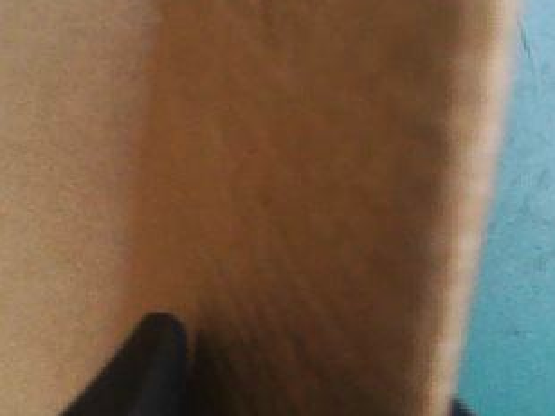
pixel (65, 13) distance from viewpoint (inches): 7.2
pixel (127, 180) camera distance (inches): 7.6
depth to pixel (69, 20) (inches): 7.2
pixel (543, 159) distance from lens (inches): 7.5
